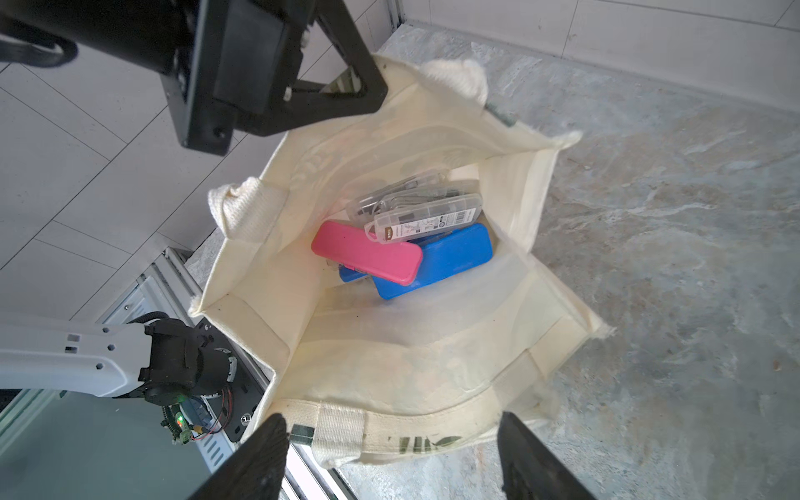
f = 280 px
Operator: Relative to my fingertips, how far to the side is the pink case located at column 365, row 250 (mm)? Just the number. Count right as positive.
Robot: -25
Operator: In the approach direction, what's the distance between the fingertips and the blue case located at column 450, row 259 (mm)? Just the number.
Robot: 194
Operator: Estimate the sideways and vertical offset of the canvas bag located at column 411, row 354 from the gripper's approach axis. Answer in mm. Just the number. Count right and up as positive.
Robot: [20, -109]
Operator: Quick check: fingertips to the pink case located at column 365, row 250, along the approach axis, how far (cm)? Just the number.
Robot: 18.9
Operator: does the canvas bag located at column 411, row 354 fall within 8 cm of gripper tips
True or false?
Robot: False
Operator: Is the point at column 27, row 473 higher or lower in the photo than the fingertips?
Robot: Lower
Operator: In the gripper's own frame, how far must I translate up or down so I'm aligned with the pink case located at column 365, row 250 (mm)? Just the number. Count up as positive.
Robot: -26
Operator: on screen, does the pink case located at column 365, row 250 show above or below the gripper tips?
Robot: Above
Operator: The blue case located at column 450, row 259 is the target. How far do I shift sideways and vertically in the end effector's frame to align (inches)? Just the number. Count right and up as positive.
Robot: [2.4, -1.5]
